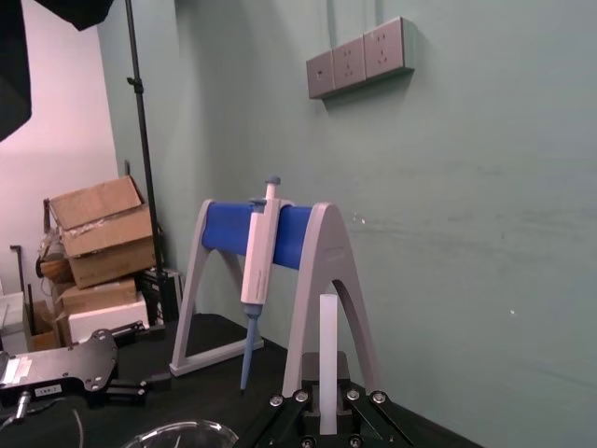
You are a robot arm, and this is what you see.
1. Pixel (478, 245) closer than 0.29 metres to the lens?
no
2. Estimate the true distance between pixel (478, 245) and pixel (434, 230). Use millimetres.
around 86 millimetres
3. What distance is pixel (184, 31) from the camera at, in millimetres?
around 1365 millimetres
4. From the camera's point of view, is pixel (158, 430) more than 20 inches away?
no
